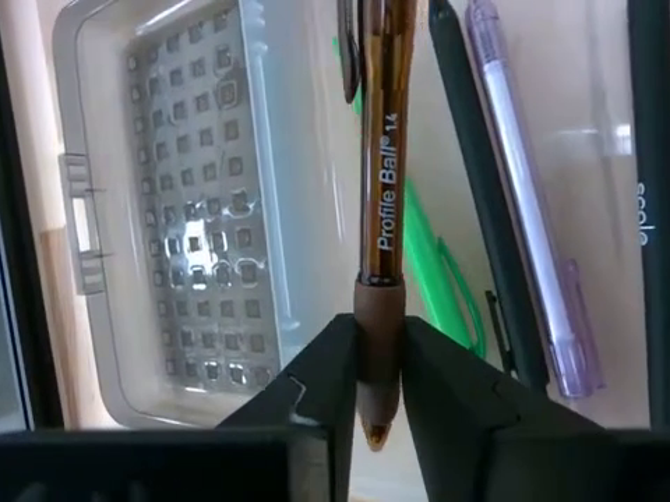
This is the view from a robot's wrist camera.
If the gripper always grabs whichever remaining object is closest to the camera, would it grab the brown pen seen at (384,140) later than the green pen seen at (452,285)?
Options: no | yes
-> no
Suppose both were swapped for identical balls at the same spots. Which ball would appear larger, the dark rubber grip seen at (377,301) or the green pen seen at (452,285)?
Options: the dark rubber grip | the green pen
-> the dark rubber grip
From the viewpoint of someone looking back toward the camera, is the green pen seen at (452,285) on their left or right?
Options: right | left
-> left
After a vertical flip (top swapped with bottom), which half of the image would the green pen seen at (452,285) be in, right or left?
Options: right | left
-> right
